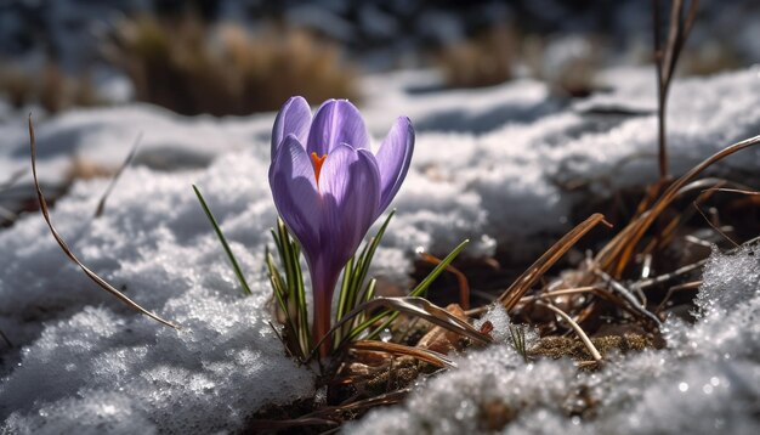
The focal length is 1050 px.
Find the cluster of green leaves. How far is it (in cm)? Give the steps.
Pixel: (349, 293)
Opposite edges: (232, 266), (424, 312)
Apparent size = √((424 − 232)² + (312 − 266)²) = 197 px
True size ≈ 8.2 cm
Distance = focal length × true size / apparent size = 1050 × 8.2 / 197 = 43.7 cm
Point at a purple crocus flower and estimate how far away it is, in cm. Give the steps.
Pixel: (333, 185)
Opposite edges: (323, 348), (340, 100)
Apparent size = √((340 − 323)² + (348 − 100)²) = 249 px
True size ≈ 9.5 cm
Distance = focal length × true size / apparent size = 1050 × 9.5 / 249 = 40.1 cm
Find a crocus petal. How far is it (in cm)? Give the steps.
Pixel: (347, 199)
Opposite edges: (339, 267), (353, 148)
Apparent size = √((353 − 339)² + (267 − 148)²) = 120 px
True size ≈ 4.5 cm
Distance = focal length × true size / apparent size = 1050 × 4.5 / 120 = 39.4 cm
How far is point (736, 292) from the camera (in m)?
0.384
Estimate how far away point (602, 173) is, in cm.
62.0
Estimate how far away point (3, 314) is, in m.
0.503
